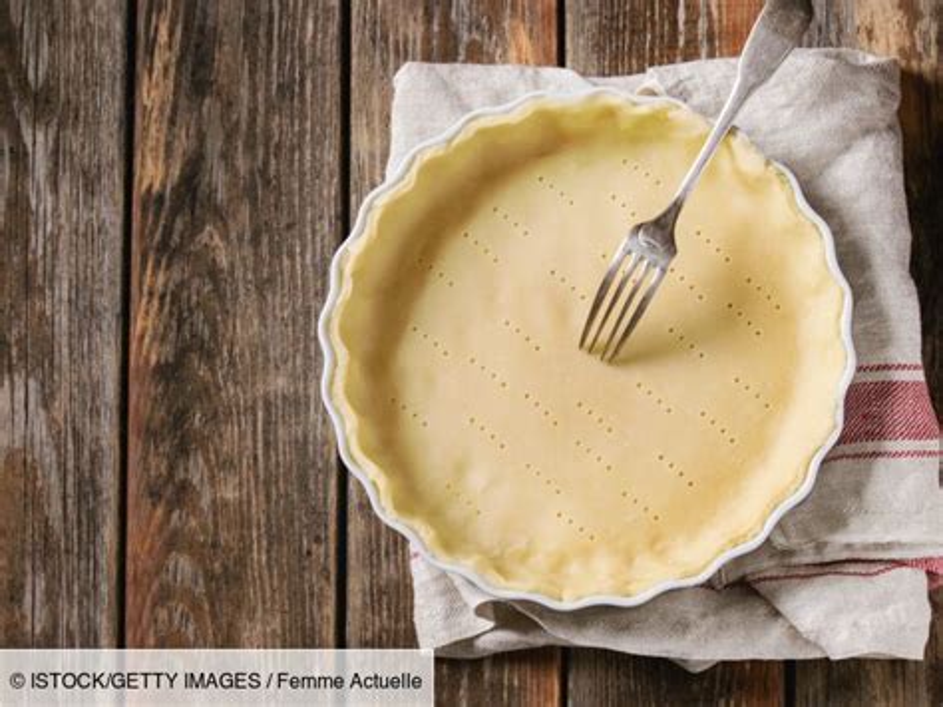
Ignore everything else; how wide is the pie dish located at (552, 409)? 272 millimetres
Check whether the width of the white ceramic pie dish located at (466, 568) is under 370 millimetres. (yes/no) yes
How wide is the fork tine located at (601, 293) where the fingers would close on it? 4 millimetres
How long is the fork tine located at (601, 293), measured along its longest visible side? 53 millimetres
Depth estimate for the pie dish located at (552, 409), please. 963 millimetres
